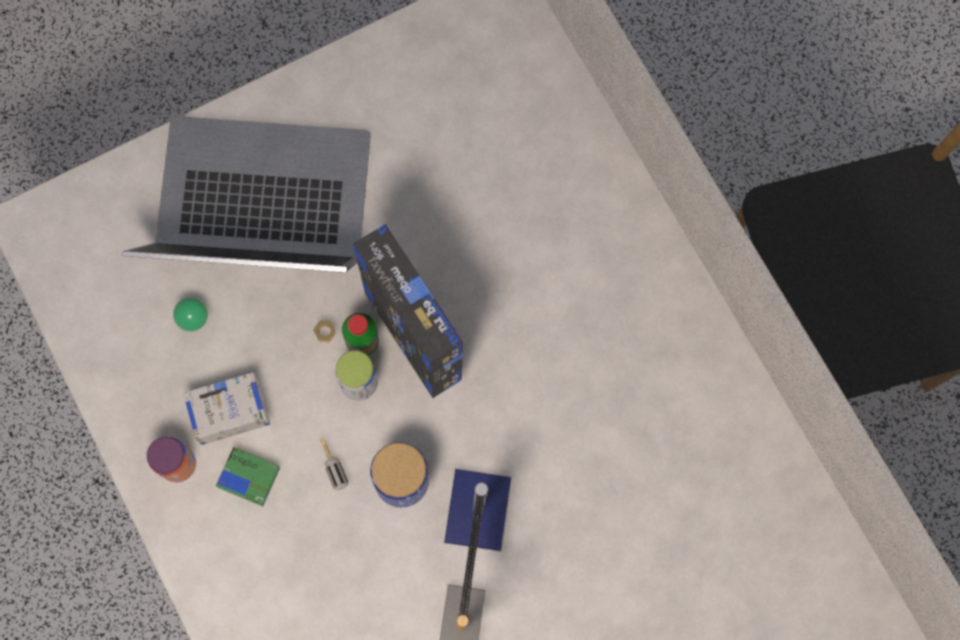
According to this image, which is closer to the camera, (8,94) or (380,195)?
(380,195)

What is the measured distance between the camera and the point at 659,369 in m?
2.347

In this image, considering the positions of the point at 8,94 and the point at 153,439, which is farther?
the point at 8,94

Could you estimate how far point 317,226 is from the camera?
93.69 inches

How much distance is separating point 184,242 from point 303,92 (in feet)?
1.089

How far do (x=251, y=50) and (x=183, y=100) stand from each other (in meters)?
0.195

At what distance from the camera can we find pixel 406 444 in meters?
2.170

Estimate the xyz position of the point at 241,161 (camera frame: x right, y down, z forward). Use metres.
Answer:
(-0.402, -0.267, 2.405)

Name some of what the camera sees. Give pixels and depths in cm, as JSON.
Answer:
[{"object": "bottle", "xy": [360, 333], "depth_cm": 223.7}, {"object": "laptop", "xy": [261, 194], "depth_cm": 239.1}]

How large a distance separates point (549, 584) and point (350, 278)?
0.598 metres

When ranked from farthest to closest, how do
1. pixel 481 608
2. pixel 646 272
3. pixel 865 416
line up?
1. pixel 865 416
2. pixel 646 272
3. pixel 481 608

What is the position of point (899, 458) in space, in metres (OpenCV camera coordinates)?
(0.909, 0.300, 3.090)

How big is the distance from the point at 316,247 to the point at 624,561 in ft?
2.361

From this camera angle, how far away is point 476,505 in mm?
2034

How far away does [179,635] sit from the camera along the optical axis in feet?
9.758

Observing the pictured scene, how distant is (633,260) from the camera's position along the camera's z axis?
94.09 inches

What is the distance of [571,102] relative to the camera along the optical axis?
2453 millimetres

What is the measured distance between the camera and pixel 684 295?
237.8 centimetres
